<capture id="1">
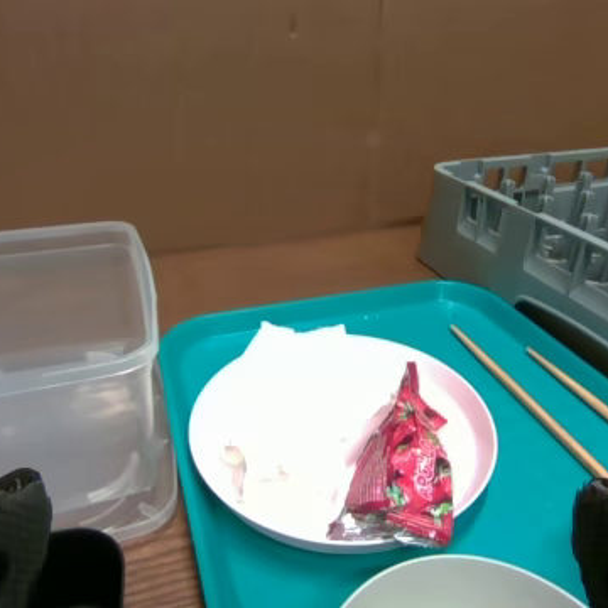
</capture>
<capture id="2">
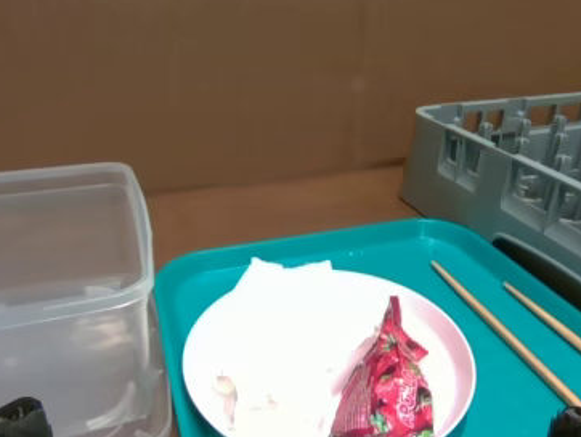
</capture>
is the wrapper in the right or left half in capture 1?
Right

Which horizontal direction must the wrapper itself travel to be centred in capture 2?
Left

